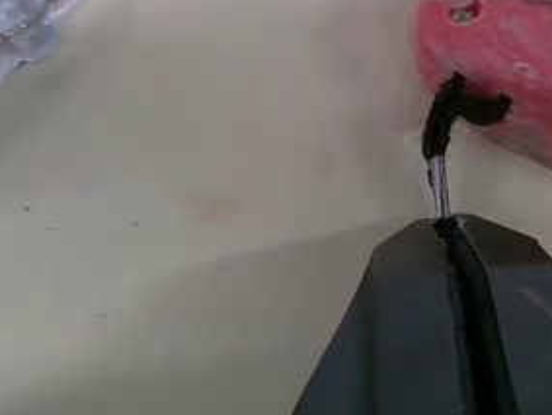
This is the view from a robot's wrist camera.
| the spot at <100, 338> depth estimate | 10.0 centimetres |
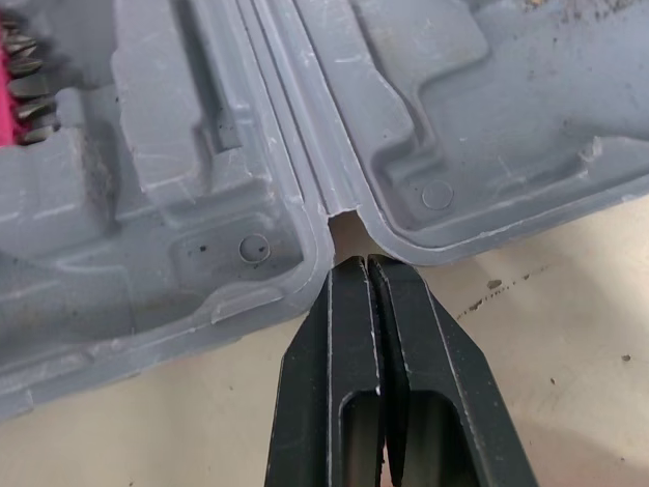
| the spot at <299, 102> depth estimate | 10.5 centimetres |
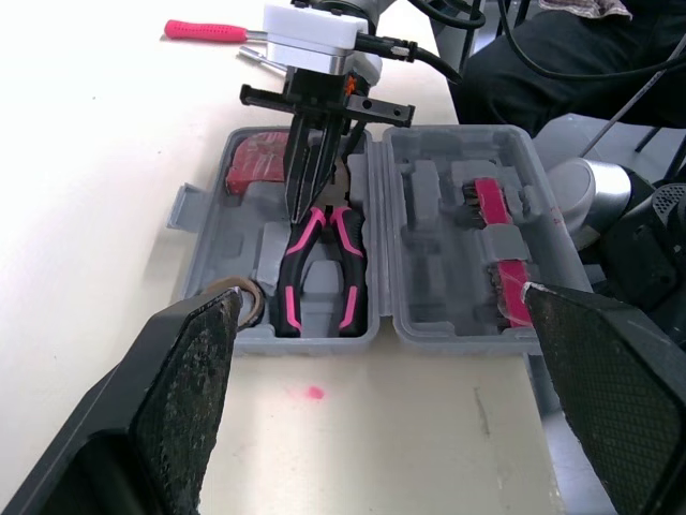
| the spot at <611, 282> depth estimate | 37.5 centimetres |
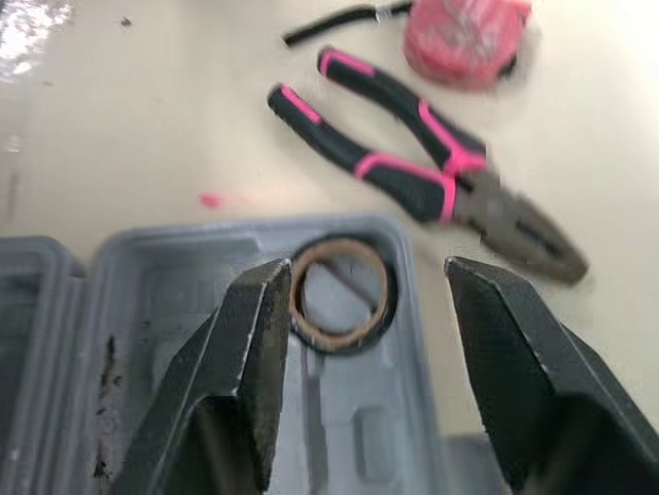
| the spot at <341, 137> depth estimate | 17.5 centimetres |
